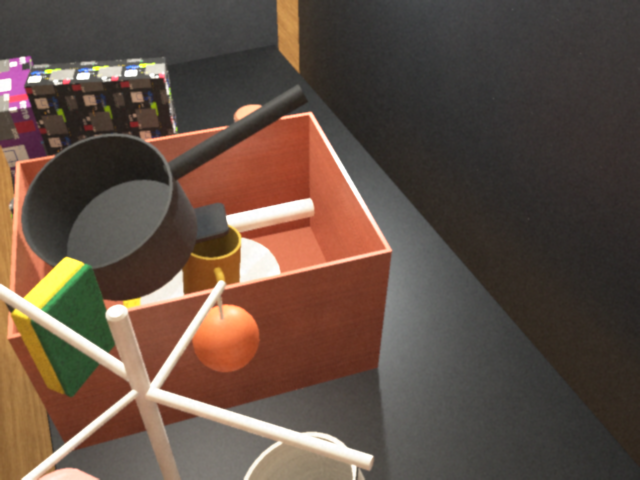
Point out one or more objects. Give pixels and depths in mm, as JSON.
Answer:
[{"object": "sponge", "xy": [74, 310], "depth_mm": 449}, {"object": "ball", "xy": [226, 339], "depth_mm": 509}]

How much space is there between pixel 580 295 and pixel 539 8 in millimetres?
386

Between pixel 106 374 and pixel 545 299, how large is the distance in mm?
631

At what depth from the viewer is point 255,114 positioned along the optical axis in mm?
670

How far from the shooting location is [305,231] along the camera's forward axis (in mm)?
1035

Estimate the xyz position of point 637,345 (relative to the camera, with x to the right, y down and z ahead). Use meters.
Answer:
(0.403, 0.134, 0.791)

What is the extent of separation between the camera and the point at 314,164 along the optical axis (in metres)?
0.926

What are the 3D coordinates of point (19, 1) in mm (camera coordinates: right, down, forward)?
(-597, -474, 1239)

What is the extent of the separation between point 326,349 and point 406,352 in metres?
0.141

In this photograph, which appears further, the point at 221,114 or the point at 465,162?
the point at 221,114

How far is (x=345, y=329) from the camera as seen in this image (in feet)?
2.499

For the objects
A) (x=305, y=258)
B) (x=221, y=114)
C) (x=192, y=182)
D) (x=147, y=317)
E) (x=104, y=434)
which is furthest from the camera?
(x=221, y=114)

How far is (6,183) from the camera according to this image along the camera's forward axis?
235.2 cm

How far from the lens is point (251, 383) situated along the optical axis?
775 millimetres

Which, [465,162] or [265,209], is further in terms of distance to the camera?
[465,162]

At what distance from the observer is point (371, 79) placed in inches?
49.82

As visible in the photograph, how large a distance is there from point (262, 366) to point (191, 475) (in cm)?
14.9

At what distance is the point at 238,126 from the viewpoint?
671 millimetres
